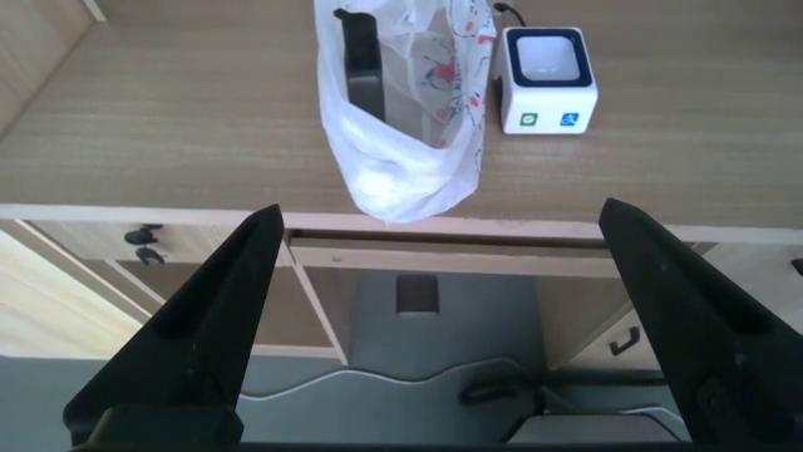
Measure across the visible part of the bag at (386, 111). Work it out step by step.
Real size ≈ 14.0 cm
Edge pixels: (321, 111), (484, 111)
Size in pixels = 484 - 321 = 163 px
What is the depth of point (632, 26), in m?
0.60
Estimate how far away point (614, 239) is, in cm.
12.6
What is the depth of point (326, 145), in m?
0.47
